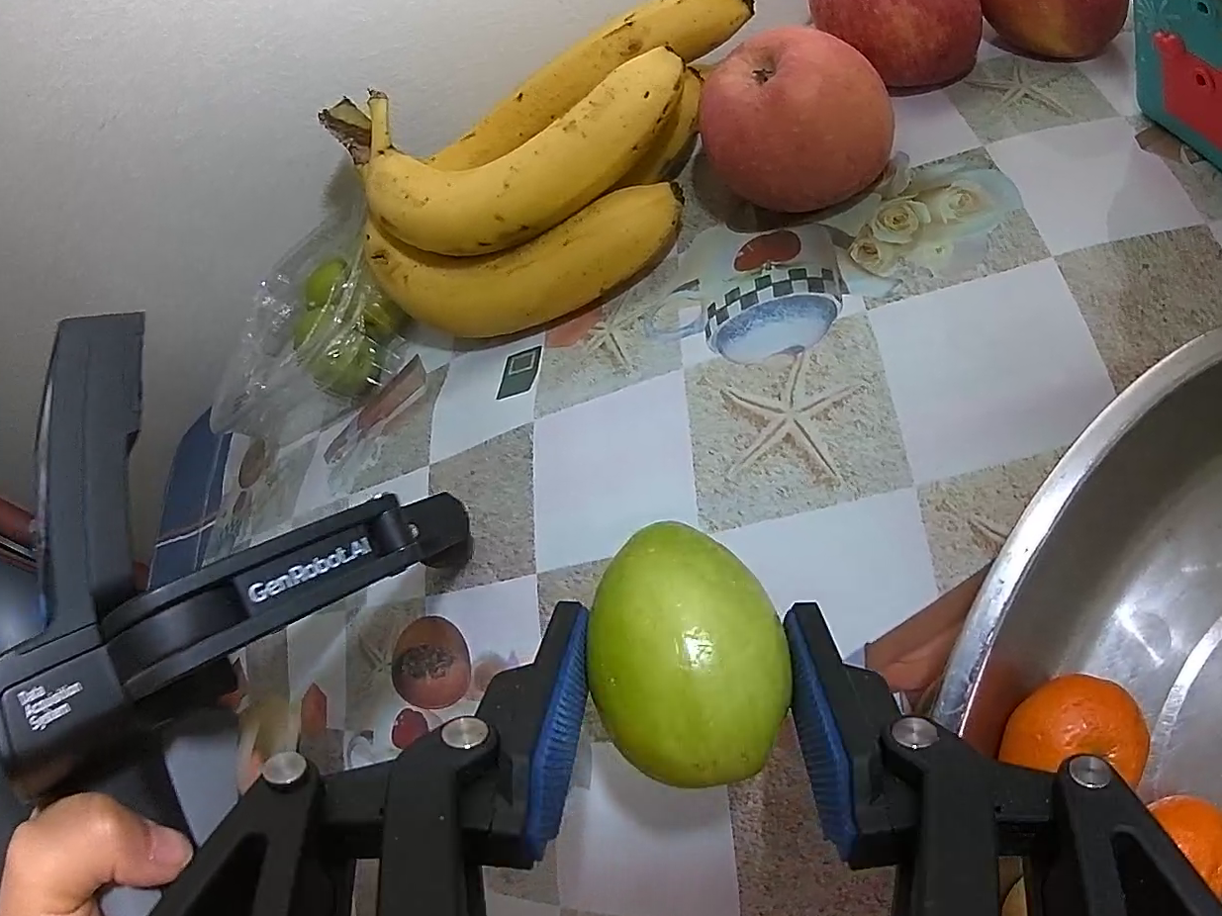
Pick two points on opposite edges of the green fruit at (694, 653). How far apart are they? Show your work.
Physical size: about 3.5 cm
Edge pixels: (587, 660), (786, 648)
Apparent size = sqrt((786 - 587)^2 + (660 - 648)^2) = 199 px
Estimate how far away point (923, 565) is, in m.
0.150
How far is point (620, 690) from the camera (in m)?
0.097
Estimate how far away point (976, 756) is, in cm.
6.7
